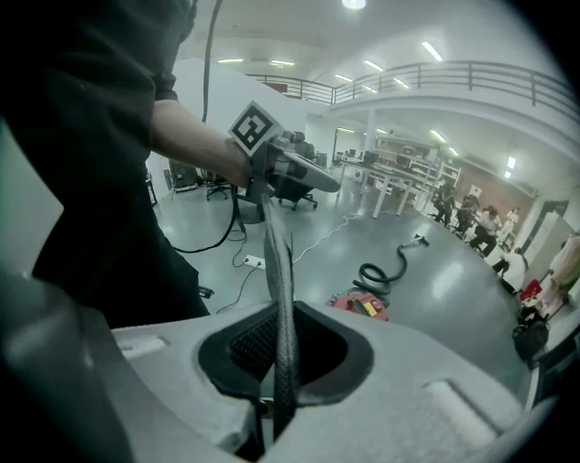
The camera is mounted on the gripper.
distance camera the spot at pixel x=344, y=284
Answer in metres. Tell me briefly.
1.06 m from the camera.
Please report how much more distance separates the camera from the spot at pixel x=200, y=204 than from the spot at pixel x=414, y=272. Answer in metres. Tell me briefly.
Estimated 1.19 m.
Camera-to-spot at pixel x=182, y=205 range (metres)? Tell me briefly.
2.28 m from the camera.
